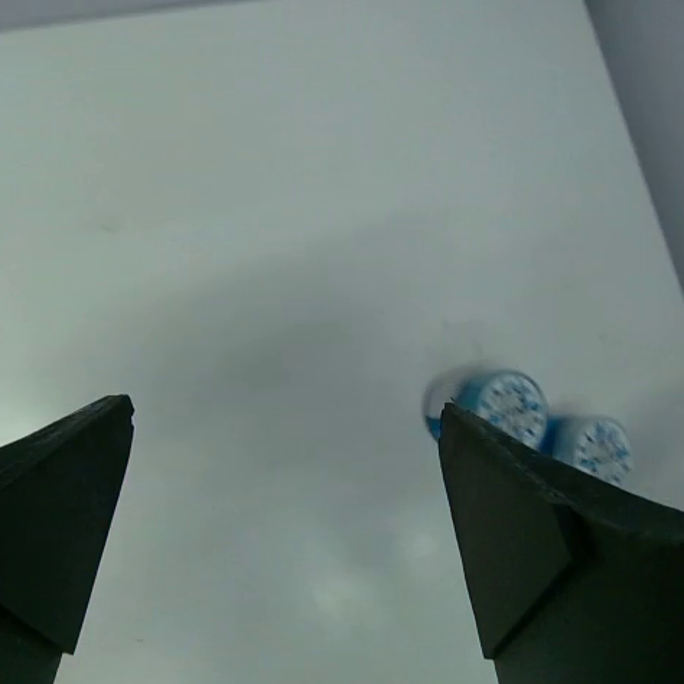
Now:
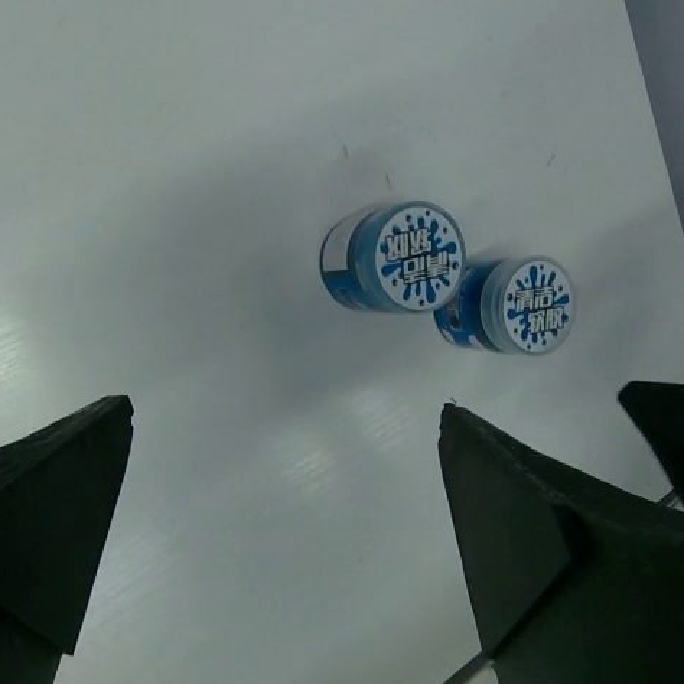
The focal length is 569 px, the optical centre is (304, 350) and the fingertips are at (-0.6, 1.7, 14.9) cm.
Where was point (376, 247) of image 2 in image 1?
[478, 403]
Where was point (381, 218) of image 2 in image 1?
[482, 381]
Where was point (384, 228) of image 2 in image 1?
[484, 389]
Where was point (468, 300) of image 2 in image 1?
[545, 448]
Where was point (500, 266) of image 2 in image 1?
[568, 421]
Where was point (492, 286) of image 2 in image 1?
[564, 438]
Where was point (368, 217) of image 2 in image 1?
[471, 379]
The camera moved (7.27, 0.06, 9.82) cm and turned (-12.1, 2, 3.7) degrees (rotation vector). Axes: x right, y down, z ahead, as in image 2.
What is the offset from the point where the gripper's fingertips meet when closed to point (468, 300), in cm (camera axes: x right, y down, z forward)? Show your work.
In image 1: (545, 448)
Lens distortion: small
With the camera's turn undone = (545, 448) rotated by (12.1, -2, -3.7) degrees = (521, 312)
Disparity in x = 521 - 468 = 53 px
Pixels from centre = 521 - 304 = 217 px
Depth = (focal length * move right - pixels from centre * move ahead) / disparity = (569 * 7.27 - 217 * 9.82) / 53 = (4136.63 - 2130.94) / 53 = 2005.69 / 53 = 37.8 cm
Right of the camera = (x - centre x) * depth / focal length = (468 - 304) * 37.8 / 569 = 10.9 cm
Down from the camera = (y - centre y) * depth / focal length = (300 - 350) * 37.8 / 569 = -3.3 cm
Offset = (right, down, depth) - fingertips = (10.9, -3.3, 37.8) - (-0.6, 1.7, 14.9) = (11.5, -5.0, 22.9) cm
Between the fingers? no
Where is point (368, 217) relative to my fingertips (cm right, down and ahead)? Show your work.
In image 1: (471, 379)
Lens distortion: small
With the camera's turn undone = (471, 379) rotated by (12.1, -2, -3.7) degrees = (449, 248)
Disparity in x = 449 - 368 = 81 px
Pixels from centre = 449 - 304 = 145 px
Depth = (focal length * move right - pixels from centre * move ahead) / disparity = (569 * 7.27 - 145 * 9.82) / 81 = (4136.63 - 1423.9) / 81 = 2712.73 / 81 = 33.5 cm
Right of the camera = (x - centre x) * depth / focal length = (368 - 304) * 33.5 / 569 = 3.8 cm
Down from the camera = (y - centre y) * depth / focal length = (217 - 350) * 33.5 / 569 = -7.8 cm
Offset = (right, down, depth) - fingertips = (3.8, -7.8, 33.5) - (-0.6, 1.7, 14.9) = (4.4, -9.5, 18.6) cm
Between the fingers? no
